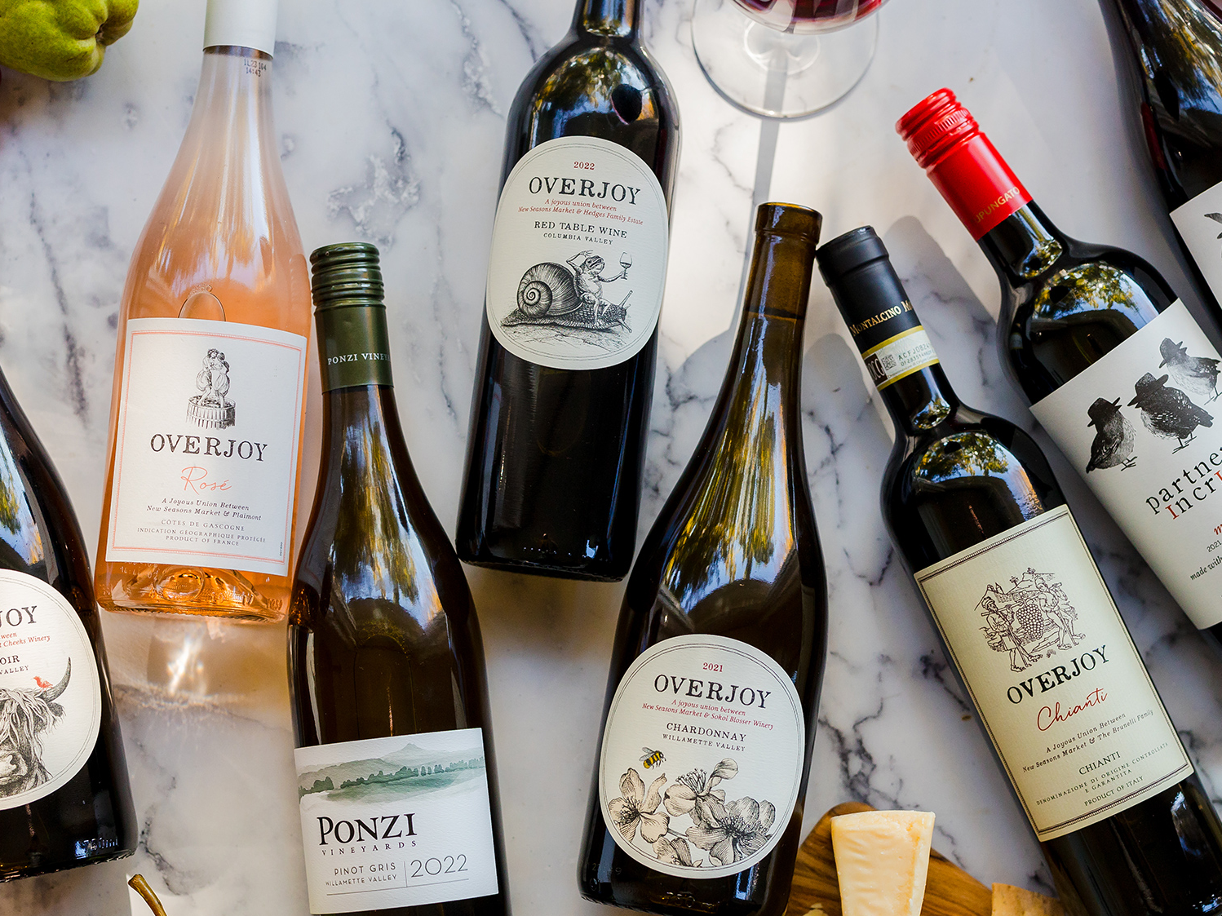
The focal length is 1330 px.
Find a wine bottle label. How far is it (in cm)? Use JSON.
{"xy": [1052, 675], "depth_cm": 53.2}
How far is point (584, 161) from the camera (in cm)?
53.0
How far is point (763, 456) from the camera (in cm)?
56.2
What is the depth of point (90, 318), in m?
0.626
